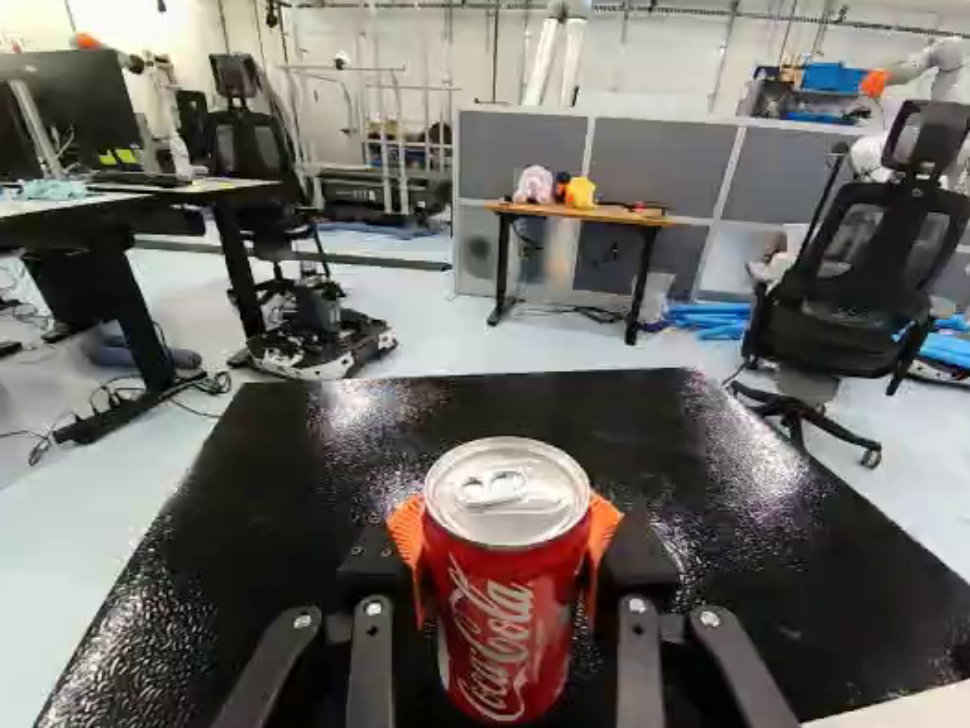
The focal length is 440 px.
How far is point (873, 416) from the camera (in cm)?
208.5
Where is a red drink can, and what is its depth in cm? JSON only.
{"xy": [510, 612], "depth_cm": 13.8}
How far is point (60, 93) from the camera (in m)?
1.45
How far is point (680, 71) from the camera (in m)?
6.08
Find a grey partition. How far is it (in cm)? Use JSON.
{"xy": [649, 150], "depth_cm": 258.1}
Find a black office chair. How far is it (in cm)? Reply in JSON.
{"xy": [856, 270], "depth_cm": 140.6}
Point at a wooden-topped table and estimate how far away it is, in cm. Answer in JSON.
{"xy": [616, 215], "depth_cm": 232.2}
